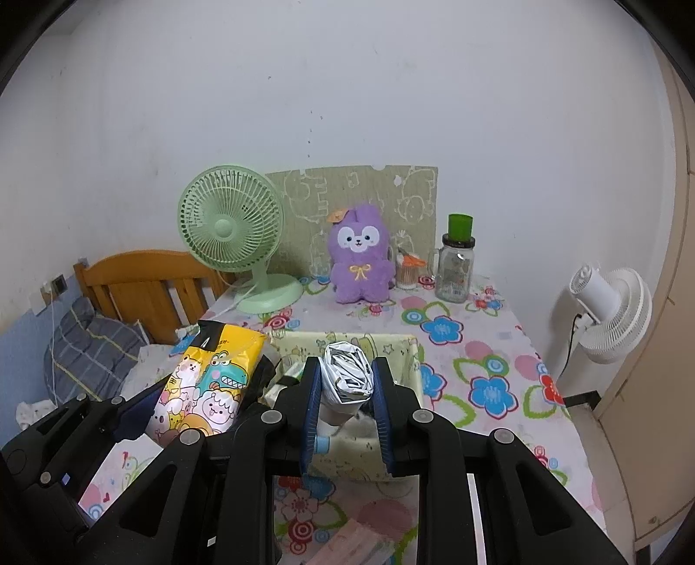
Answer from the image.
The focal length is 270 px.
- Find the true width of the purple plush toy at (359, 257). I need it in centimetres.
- 12.5 centimetres.
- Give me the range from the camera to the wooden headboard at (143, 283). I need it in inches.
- 29.8 inches.
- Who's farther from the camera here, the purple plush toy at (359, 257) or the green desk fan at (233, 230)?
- The purple plush toy.
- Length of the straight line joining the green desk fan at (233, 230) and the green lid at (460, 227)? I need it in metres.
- 0.429 metres.
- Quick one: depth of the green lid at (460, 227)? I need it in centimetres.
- 48.3 centimetres.
